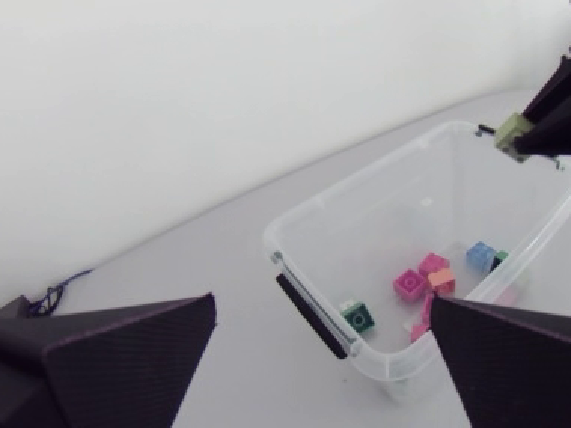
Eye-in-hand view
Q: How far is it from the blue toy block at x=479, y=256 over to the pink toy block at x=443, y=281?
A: about 6.9 centimetres
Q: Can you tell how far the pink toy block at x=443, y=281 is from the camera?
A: about 38.8 centimetres
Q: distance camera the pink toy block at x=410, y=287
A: about 41.1 centimetres
